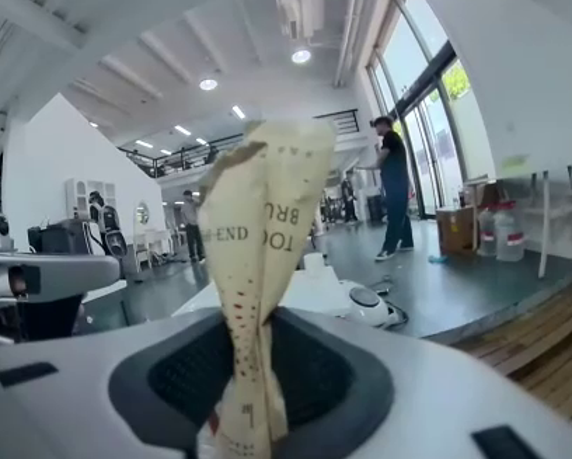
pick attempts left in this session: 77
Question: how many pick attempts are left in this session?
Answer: There are 77 pick attempts left.

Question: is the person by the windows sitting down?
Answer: No, they're standing.

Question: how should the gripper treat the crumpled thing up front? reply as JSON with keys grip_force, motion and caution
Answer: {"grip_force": "light", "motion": "slow and steady", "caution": "thin, crumpled material that could tear or slip"}

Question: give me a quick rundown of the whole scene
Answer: Wrist-level view inside a bright, high-ceilinged room with a mezzanine railing and tall windows on the right. A crumpled cream packet with printed text stands upright right in front of the camera, at the gripper. Behind it are a few people standing around, white furniture, and some clear plastic jugs next to a cardboard-brown box.

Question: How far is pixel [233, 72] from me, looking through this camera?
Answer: The range from the camera to pixel [233, 72] is 6.39 m.

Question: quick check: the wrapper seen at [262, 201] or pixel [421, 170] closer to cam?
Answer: In the comparison between the wrapper seen at [262, 201] and pixel [421, 170], the closer to the camera is the wrapper seen at [262, 201].

